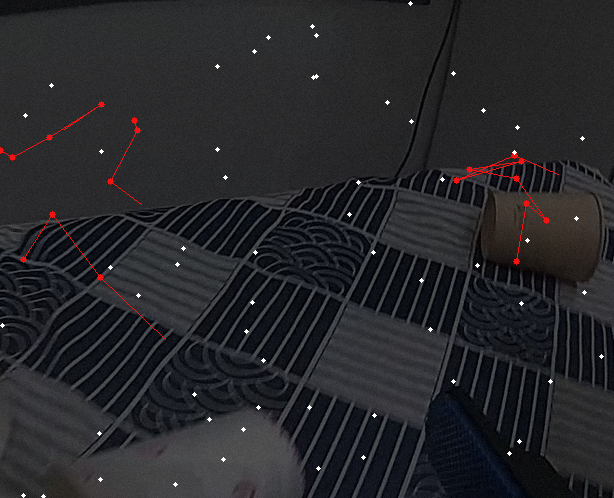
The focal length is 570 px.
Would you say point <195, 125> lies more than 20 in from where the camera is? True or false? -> true
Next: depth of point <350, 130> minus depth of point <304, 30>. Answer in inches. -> 6.9
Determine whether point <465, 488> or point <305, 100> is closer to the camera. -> point <465, 488>
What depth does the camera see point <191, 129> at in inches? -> 39.6
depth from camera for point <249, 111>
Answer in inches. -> 40.4
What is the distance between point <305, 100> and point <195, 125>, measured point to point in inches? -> 8.4
